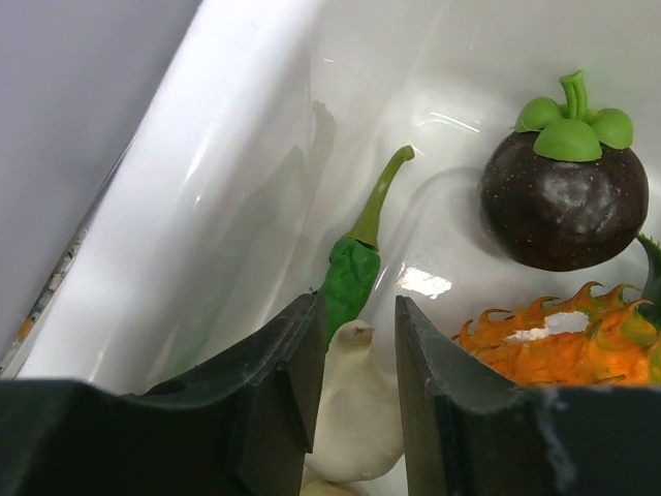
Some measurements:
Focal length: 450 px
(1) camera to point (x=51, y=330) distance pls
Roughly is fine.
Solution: about 7 centimeters
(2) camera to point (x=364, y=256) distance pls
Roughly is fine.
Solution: about 20 centimeters
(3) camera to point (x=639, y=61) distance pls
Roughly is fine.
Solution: about 14 centimeters
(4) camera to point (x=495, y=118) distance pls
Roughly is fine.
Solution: about 21 centimeters
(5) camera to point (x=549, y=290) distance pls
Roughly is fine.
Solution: about 21 centimeters
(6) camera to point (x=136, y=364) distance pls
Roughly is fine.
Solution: about 8 centimeters
